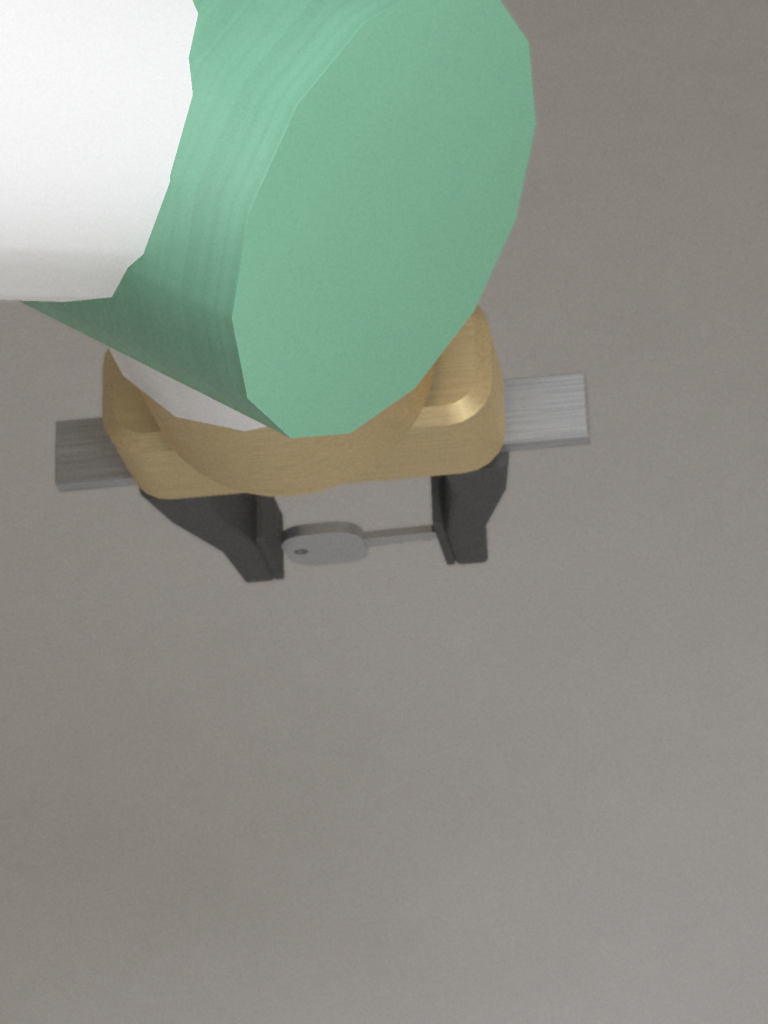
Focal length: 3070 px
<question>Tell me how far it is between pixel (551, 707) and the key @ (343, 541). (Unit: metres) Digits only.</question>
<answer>0.53</answer>
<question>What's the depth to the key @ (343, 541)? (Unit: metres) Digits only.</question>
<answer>0.83</answer>
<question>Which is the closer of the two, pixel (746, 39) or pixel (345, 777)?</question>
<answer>pixel (345, 777)</answer>
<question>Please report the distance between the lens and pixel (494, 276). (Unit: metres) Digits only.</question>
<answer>1.62</answer>
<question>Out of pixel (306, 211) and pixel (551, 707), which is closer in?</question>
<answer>pixel (306, 211)</answer>
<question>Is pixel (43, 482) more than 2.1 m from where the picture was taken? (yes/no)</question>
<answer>No.</answer>
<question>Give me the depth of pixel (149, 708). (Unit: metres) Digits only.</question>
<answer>1.33</answer>
